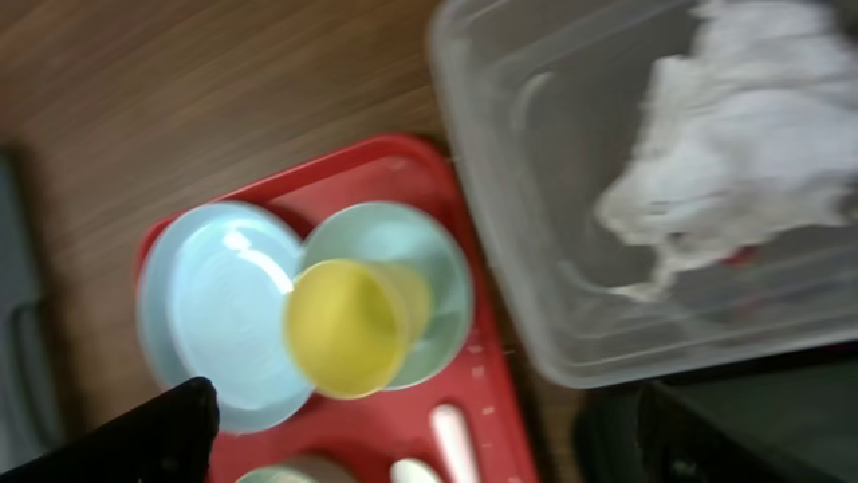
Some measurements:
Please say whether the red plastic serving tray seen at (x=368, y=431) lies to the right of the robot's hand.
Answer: no
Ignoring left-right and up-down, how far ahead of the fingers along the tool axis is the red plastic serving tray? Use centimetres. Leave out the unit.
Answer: 17
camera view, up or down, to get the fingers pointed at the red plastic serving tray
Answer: down
